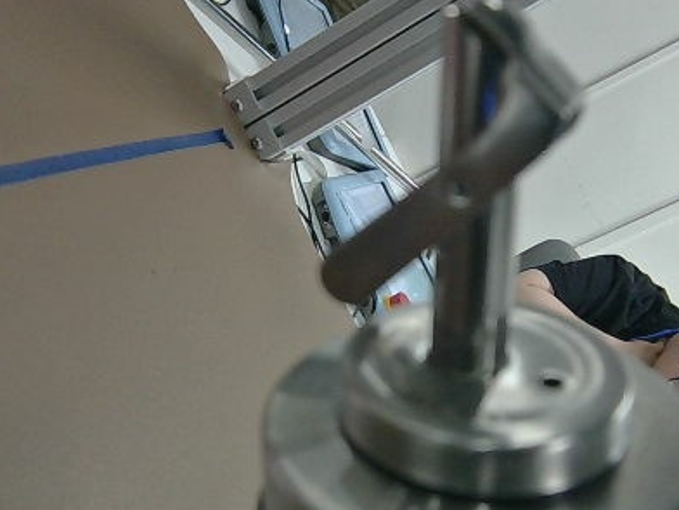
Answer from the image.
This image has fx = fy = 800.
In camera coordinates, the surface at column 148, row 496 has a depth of 15.2 inches.
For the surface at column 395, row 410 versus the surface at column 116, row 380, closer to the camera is the surface at column 395, row 410.
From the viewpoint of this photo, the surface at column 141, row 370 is 16.6 inches away.
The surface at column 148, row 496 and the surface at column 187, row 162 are 9.6 inches apart.
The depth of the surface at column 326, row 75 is 23.5 inches.
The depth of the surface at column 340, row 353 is 6.8 inches.
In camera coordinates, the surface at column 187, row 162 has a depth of 21.7 inches.
